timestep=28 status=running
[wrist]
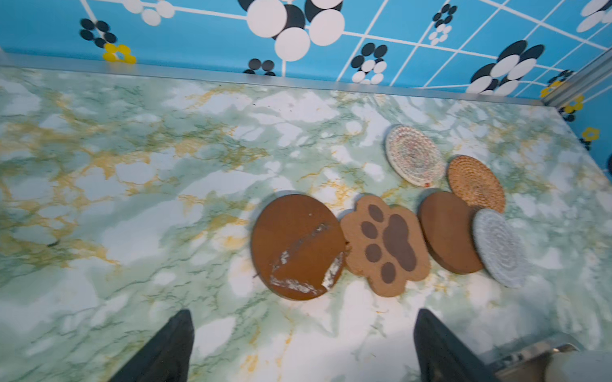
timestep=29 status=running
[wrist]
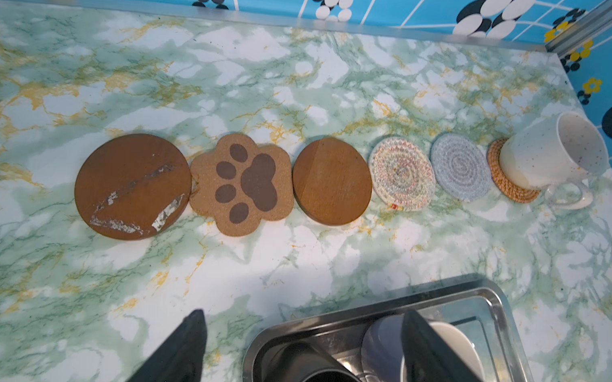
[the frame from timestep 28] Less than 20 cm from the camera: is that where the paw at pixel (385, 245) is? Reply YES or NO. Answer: NO.
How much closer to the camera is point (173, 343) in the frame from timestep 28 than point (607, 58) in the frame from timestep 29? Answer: 49.2 cm.
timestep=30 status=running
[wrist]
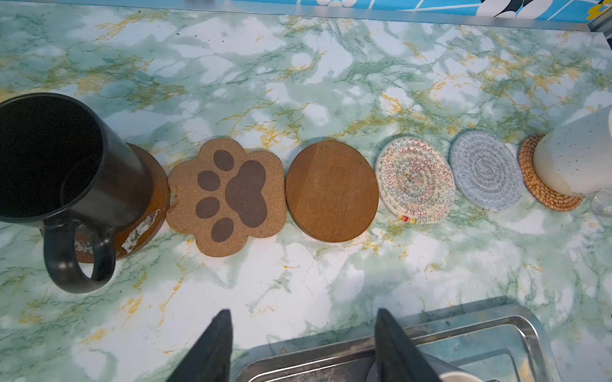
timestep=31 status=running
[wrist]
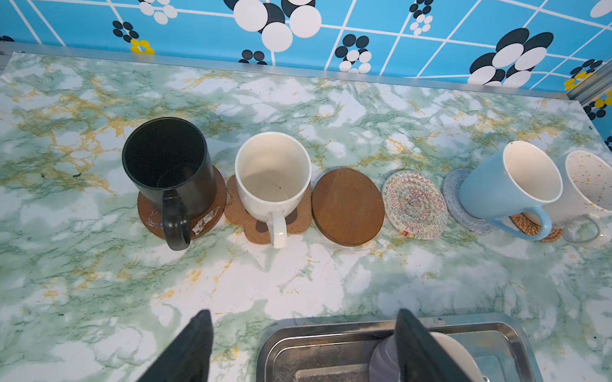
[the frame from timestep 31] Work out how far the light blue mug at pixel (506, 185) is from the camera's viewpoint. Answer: 34.9 cm.
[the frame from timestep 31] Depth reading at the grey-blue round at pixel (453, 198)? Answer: 44.3 cm.
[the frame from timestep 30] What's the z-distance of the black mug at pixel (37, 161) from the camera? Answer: 20.5 cm.
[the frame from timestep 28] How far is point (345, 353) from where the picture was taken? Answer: 29.0 cm.
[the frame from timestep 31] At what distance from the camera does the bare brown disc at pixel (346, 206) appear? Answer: 40.0 cm.
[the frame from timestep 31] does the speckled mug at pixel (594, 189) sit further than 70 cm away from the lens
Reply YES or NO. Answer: NO.
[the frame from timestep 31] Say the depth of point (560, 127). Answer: 57.3 cm.
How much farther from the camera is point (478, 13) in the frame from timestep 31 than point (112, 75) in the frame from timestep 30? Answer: 17.4 cm.
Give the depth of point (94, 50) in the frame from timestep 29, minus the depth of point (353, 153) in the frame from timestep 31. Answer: -13.1 cm.
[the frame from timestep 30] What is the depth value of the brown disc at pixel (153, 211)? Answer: 26.3 cm.
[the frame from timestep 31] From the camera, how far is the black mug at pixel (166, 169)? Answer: 34.9 cm.
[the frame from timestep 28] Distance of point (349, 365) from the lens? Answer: 28.7 cm.
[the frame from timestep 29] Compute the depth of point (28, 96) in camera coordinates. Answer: 28.5 cm.
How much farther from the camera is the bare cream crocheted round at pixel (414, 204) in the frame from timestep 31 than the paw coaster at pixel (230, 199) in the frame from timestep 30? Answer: 13.8 cm.
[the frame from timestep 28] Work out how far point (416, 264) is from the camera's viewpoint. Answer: 35.4 cm.
